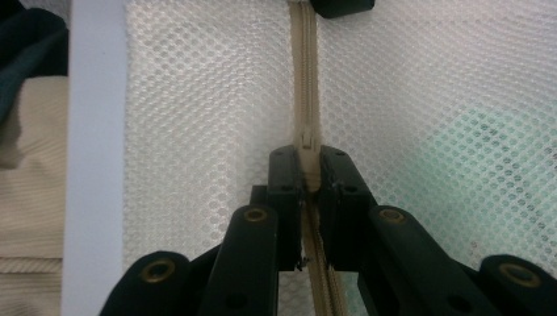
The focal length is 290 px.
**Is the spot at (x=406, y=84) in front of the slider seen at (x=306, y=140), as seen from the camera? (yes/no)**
No.

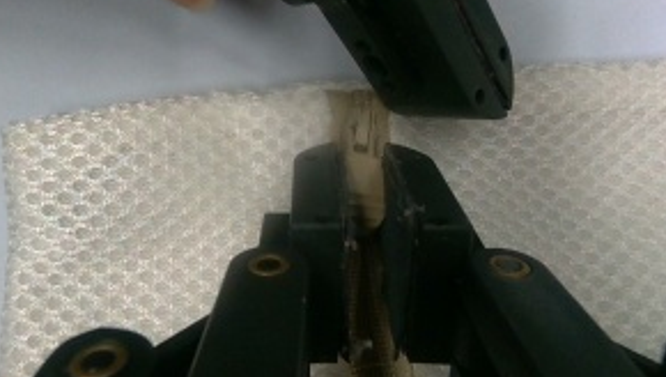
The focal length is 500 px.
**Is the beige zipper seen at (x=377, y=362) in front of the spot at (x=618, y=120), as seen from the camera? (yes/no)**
Yes.

